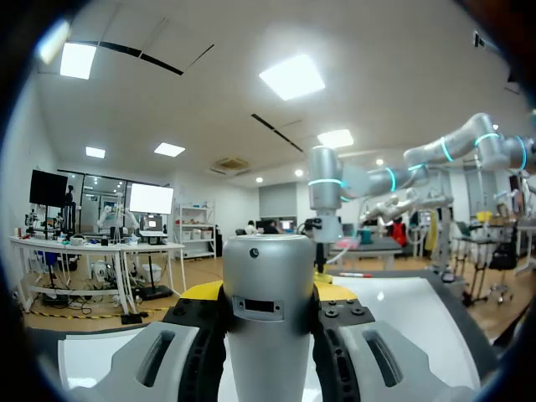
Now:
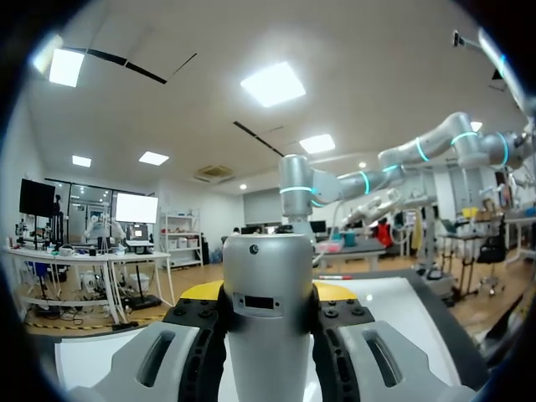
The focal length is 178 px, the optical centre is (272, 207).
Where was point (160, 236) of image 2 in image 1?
[174, 227]
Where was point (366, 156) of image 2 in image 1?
[386, 153]
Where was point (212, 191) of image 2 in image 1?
[228, 183]
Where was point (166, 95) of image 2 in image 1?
[182, 87]
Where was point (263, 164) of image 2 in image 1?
[280, 158]
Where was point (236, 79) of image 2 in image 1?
[254, 72]
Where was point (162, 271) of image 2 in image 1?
[174, 262]
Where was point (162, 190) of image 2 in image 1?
[178, 181]
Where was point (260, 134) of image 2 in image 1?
[279, 127]
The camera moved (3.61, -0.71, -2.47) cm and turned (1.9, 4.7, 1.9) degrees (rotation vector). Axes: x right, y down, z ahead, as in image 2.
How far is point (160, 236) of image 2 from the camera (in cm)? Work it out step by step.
In image 1: (174, 227)
Lens distortion: too large to triangulate
Depth ≈ 417.8 cm
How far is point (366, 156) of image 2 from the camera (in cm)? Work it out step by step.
In image 1: (386, 153)
Lens distortion: too large to triangulate
Depth ≈ 367.4 cm
